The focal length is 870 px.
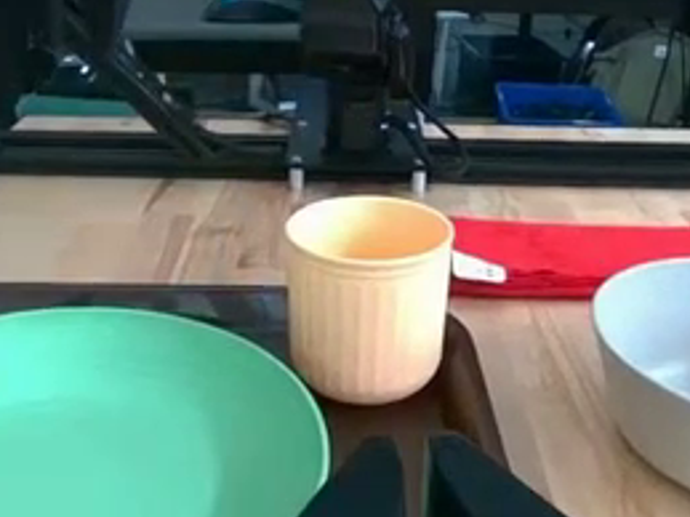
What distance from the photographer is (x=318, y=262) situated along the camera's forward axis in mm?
417

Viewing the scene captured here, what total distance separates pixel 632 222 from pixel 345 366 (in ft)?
1.21

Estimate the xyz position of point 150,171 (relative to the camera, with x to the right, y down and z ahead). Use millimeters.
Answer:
(-176, -77, 783)

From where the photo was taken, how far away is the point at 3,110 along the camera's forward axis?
0.78 metres

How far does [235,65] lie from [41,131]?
0.913 ft

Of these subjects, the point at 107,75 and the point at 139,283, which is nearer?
the point at 139,283

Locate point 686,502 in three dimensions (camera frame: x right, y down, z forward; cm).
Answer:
(15.8, 11.4, 39.8)

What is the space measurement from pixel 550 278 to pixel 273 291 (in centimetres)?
19.2

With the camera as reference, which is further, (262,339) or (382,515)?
(262,339)

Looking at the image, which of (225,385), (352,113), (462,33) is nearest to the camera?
(225,385)

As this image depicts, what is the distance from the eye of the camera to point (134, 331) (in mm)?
462

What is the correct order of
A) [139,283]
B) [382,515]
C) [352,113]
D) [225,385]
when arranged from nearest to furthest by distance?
[382,515] < [225,385] < [139,283] < [352,113]

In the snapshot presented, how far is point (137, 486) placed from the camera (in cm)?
38.7

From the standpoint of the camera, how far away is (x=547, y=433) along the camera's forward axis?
0.45 meters

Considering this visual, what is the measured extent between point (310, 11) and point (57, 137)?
0.943ft

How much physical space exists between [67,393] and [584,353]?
29.9cm

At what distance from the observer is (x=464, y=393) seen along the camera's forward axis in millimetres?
441

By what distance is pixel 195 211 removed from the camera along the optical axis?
2.323ft

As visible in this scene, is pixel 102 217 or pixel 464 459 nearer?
pixel 464 459

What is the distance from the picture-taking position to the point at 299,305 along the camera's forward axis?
1.447 feet

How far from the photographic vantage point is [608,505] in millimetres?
396

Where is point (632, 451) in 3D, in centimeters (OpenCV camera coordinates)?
(14.5, 9.8, 43.3)

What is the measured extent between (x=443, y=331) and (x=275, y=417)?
0.439ft
